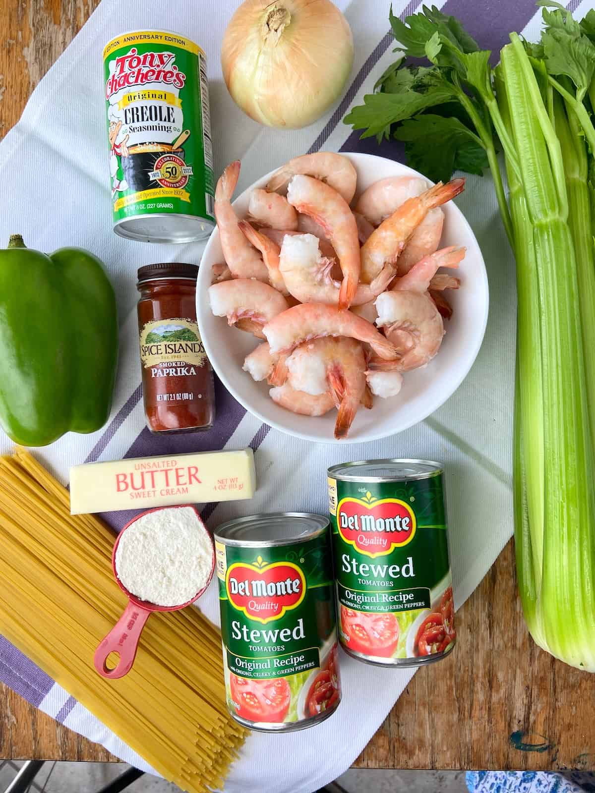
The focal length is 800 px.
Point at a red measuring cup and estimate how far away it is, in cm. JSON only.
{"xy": [136, 615], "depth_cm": 52.0}
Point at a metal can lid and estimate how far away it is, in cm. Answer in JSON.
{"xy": [386, 470], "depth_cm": 51.7}
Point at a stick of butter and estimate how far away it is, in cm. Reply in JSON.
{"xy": [162, 481], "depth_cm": 52.2}
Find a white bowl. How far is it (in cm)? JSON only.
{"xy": [415, 382], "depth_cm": 49.4}
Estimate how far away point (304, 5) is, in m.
0.47
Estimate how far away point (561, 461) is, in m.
0.47
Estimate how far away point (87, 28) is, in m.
0.54
